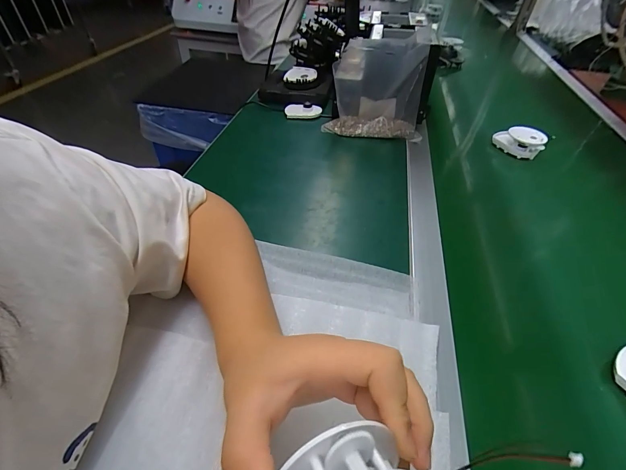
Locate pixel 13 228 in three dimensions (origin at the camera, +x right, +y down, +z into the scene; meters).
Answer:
(-0.174, -0.004, 0.184)

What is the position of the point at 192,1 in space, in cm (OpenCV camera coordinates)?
(-68.9, -132.9, 180.2)

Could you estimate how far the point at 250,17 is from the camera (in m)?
1.47

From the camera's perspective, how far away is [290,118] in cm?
65.1

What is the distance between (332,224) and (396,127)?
0.29m

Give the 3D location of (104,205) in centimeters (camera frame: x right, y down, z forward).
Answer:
(-15.3, -2.2, 23.2)

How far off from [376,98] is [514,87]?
1.19 meters

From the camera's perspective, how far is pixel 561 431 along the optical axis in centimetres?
59.0

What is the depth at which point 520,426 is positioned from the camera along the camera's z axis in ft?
2.07

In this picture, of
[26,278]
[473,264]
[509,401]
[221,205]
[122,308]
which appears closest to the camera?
[26,278]

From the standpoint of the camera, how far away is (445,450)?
9.29 inches

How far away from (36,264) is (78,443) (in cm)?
12.2

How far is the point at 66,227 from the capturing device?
0.21 meters

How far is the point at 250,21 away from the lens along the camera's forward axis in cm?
149.6

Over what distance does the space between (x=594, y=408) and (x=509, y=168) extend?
1.03 meters

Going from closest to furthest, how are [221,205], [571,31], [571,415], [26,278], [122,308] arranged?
1. [26,278]
2. [122,308]
3. [221,205]
4. [571,415]
5. [571,31]

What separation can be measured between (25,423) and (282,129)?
56.5 cm

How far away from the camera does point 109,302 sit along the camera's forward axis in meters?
0.22

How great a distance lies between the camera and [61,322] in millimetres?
198

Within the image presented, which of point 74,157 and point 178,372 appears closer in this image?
point 74,157

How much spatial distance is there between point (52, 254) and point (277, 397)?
0.17 metres

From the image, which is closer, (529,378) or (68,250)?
(68,250)

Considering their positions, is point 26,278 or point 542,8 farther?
point 542,8
